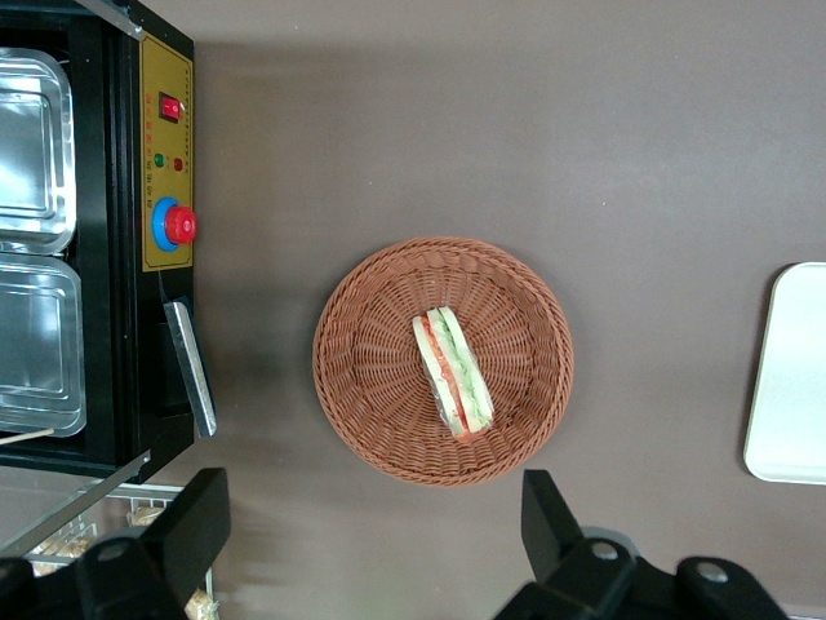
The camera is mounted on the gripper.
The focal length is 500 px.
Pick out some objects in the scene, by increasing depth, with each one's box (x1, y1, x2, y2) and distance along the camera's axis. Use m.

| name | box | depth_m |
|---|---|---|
| clear plastic container | [0, 48, 76, 254] | 0.488 |
| black yellow oven | [0, 0, 216, 479] | 0.501 |
| clear plastic container | [0, 253, 86, 437] | 0.523 |
| wrapped sandwich | [413, 307, 493, 442] | 0.536 |
| white tray | [745, 262, 826, 484] | 0.594 |
| round brown wicker basket | [314, 238, 573, 486] | 0.622 |

